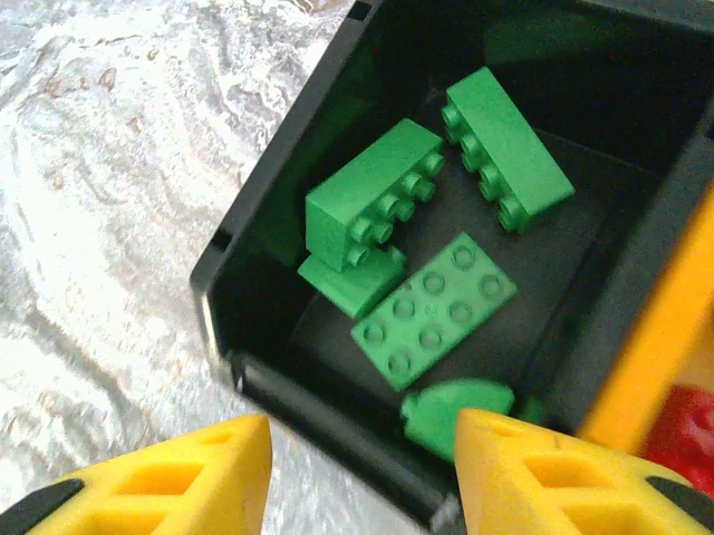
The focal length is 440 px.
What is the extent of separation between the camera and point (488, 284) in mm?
172

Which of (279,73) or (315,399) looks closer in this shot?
(315,399)

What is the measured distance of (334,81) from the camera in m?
0.144

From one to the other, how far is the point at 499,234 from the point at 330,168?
3.18 inches

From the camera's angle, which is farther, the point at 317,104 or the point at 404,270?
the point at 404,270

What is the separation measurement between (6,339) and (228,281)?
7.95 inches

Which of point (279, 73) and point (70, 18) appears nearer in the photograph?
point (279, 73)

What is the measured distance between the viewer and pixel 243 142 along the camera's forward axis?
0.241 m

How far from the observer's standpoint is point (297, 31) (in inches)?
9.71

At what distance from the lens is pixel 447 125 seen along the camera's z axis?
0.610 feet

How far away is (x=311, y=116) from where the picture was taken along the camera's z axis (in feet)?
0.472

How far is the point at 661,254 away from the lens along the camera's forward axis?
0.108 metres

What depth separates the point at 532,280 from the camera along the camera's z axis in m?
0.187

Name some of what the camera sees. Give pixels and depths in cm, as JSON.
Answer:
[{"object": "red lego", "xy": [686, 435], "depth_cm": 14.7}]

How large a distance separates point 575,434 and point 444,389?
0.057 meters

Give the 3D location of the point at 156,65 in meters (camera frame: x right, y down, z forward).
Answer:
(-0.125, -0.126, 0.268)

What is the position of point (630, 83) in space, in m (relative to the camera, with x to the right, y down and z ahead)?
(0.092, -0.063, 0.146)

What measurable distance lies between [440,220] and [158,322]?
0.515 feet
